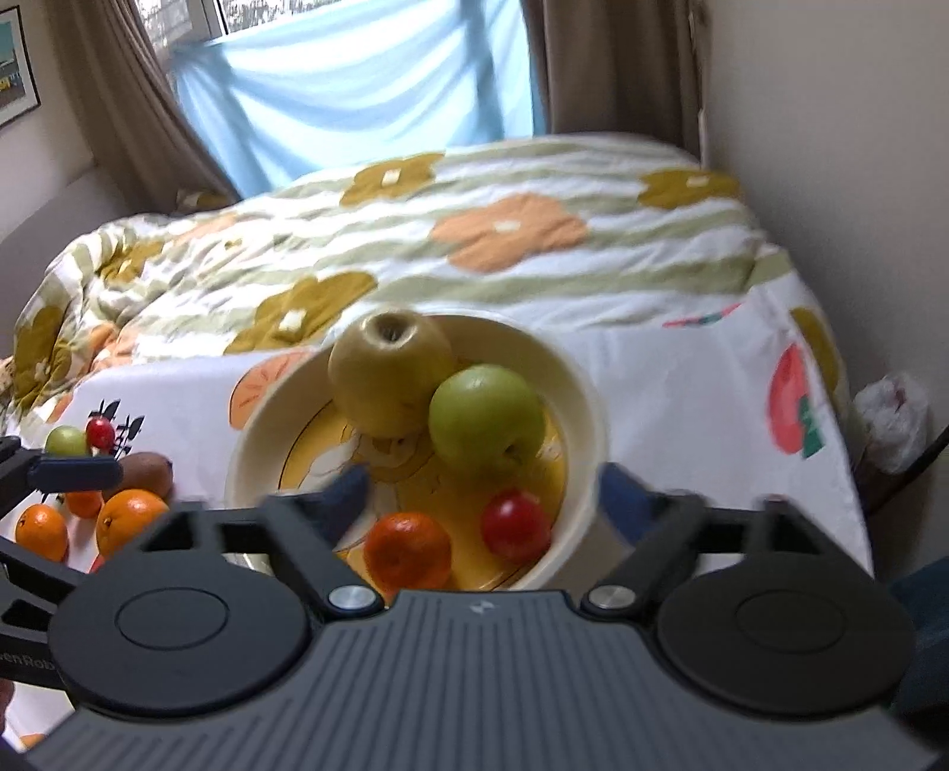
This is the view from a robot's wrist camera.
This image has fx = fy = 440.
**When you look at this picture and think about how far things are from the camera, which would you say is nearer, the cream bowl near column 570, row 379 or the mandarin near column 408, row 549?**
mandarin

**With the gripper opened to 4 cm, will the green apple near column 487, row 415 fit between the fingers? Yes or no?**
no

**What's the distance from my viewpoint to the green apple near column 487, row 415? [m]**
0.194

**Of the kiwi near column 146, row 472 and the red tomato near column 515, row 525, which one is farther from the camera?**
kiwi

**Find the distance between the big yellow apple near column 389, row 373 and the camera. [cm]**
21.6

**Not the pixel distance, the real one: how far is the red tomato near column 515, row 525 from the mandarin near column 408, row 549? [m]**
0.046

